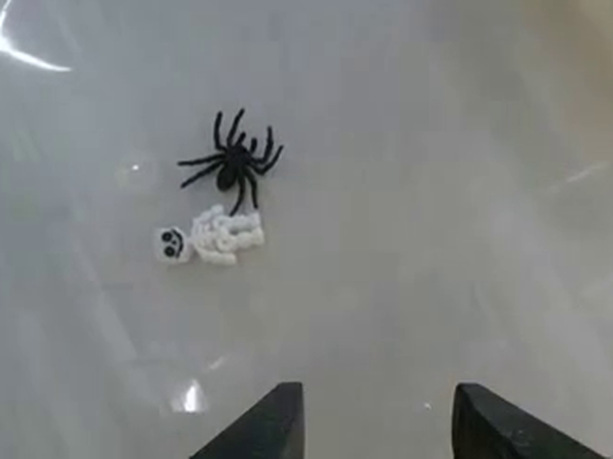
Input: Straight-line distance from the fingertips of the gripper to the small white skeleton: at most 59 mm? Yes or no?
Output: no
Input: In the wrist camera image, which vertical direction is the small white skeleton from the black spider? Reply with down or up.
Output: down
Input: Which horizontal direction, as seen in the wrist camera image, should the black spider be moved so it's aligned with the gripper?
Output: right
